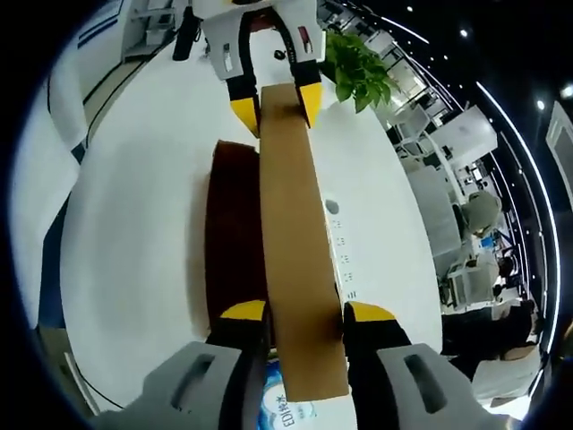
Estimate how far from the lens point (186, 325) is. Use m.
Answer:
0.212 m
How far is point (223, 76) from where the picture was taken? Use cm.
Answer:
12.0 cm
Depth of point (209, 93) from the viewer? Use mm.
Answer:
391 mm
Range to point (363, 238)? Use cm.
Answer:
47.3 cm
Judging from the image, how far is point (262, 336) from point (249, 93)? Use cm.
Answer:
17.8 cm
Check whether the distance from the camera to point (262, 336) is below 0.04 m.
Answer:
Nope
